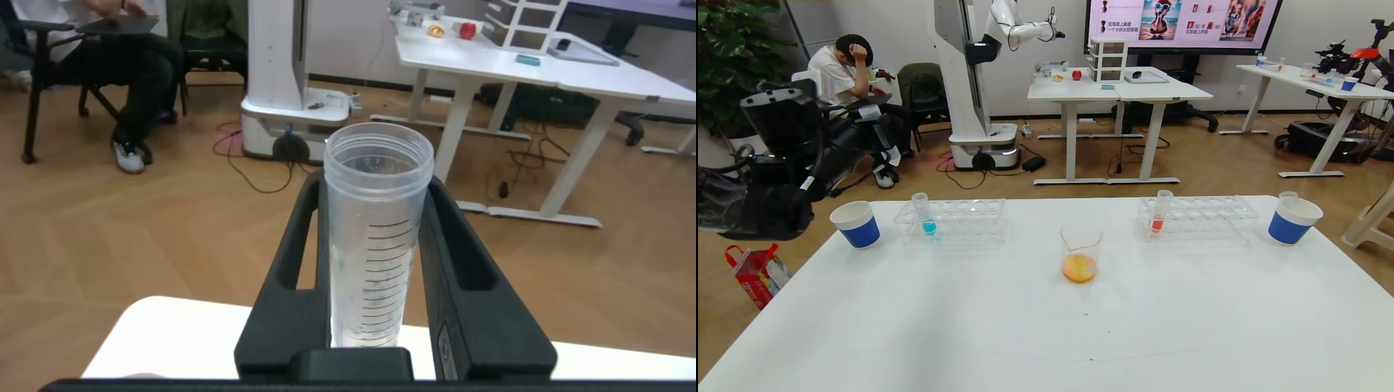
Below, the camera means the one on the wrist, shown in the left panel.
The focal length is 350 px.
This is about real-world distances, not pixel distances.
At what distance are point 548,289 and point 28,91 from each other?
327.4 cm

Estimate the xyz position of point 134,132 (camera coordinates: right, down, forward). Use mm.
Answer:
(-1010, -305, 1695)

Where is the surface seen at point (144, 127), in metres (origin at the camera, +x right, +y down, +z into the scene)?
(-0.971, -0.329, 1.711)

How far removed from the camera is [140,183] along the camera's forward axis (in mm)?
1699

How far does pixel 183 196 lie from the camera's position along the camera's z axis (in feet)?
5.410

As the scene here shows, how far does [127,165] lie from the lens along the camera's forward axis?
1705mm

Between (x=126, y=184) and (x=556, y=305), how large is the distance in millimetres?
1959

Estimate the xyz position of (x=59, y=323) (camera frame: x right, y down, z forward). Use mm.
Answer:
(-894, 406, 1098)

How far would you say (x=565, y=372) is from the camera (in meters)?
0.383

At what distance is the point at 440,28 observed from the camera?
1.714m

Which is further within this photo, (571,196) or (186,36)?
(186,36)

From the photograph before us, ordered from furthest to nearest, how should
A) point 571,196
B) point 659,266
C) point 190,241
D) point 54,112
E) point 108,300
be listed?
point 54,112
point 571,196
point 659,266
point 190,241
point 108,300

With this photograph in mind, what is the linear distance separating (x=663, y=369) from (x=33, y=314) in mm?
1548

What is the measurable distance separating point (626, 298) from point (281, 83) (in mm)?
1815

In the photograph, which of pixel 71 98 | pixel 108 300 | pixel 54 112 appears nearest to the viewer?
pixel 108 300

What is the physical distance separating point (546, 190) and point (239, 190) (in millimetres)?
1717

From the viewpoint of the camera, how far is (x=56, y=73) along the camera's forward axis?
152.8cm

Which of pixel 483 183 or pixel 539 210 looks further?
pixel 483 183

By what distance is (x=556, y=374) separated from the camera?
1.248 feet

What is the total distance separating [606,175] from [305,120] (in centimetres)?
197.9

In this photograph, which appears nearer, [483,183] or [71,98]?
[483,183]

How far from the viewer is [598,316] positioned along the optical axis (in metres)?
1.341

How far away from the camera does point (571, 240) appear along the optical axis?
1.685 metres
